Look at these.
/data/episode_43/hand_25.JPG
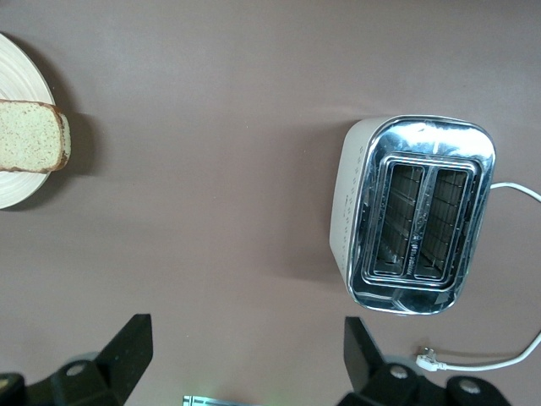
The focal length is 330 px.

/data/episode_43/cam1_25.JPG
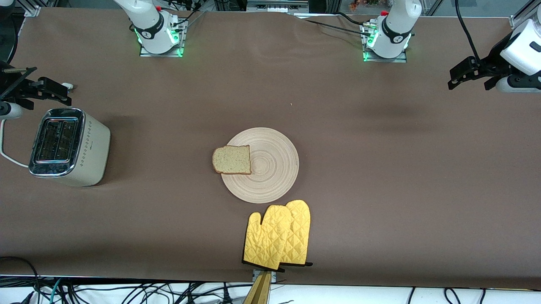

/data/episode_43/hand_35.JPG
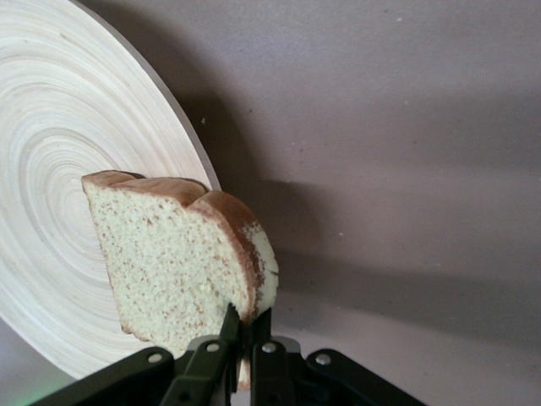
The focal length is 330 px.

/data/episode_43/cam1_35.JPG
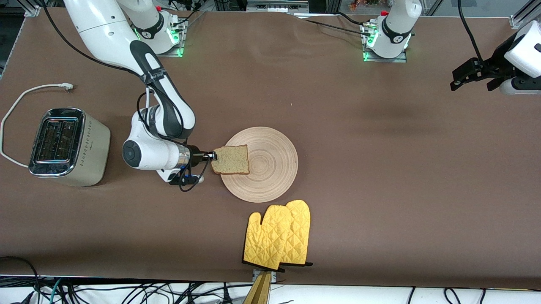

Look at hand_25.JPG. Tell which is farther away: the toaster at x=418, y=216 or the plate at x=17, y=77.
The plate
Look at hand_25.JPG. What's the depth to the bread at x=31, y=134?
50.8 centimeters
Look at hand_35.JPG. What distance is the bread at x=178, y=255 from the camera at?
15.9 centimeters
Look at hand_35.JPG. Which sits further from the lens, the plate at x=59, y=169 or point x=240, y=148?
The plate at x=59, y=169
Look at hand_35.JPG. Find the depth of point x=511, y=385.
17.8 centimeters
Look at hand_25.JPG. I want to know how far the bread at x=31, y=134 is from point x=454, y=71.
68.0 centimeters
